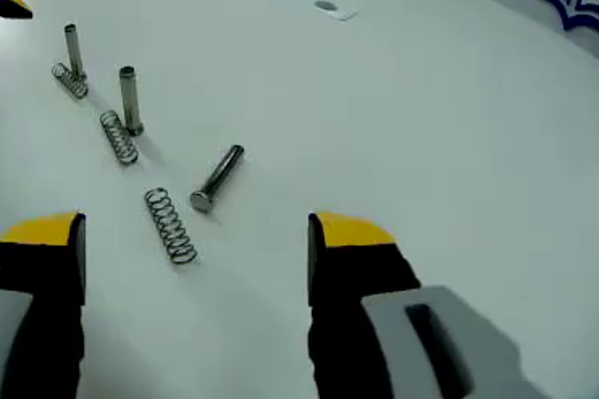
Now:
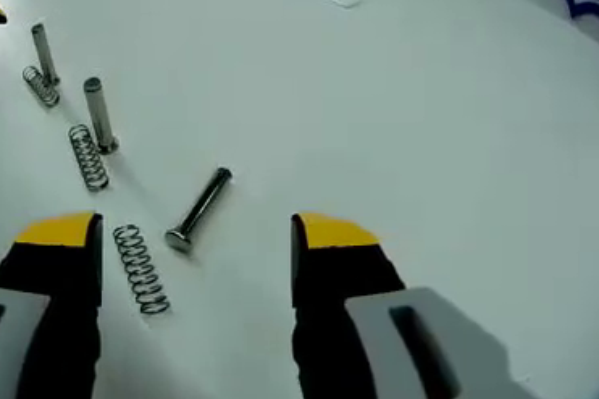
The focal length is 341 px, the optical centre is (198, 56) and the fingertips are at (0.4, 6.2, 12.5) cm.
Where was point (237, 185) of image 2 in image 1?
[250, 161]
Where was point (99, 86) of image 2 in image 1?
[132, 73]
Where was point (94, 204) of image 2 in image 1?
[122, 176]
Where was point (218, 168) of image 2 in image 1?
[233, 145]
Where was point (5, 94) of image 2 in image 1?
[34, 86]
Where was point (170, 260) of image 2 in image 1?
[195, 218]
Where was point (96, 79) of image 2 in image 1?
[129, 68]
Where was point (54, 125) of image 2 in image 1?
[83, 113]
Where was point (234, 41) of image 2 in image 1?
[243, 46]
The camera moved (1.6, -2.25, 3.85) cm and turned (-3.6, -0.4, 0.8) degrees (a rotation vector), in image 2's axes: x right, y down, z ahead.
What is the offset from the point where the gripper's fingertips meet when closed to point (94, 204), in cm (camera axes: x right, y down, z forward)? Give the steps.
In image 1: (122, 176)
Lens distortion: too large to triangulate
Estimated depth ≈ 19.0 cm
Right of the camera ≈ -6.4 cm
Down from the camera ≈ 9.2 cm
Offset = (right, down, depth) - fingertips = (-6.4, 9.2, 19.0) - (0.4, 6.2, 12.5) = (-6.8, 3.0, 6.5) cm
Between the fingers? no
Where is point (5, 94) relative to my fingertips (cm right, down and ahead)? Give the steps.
In image 1: (34, 86)
Lens distortion: too large to triangulate
Estimated depth ≈ 27.3 cm
Right of the camera ≈ -17.4 cm
Down from the camera ≈ 3.5 cm
Offset = (right, down, depth) - fingertips = (-17.4, 3.5, 27.3) - (0.4, 6.2, 12.5) = (-17.8, -2.7, 14.8) cm
Between the fingers? no
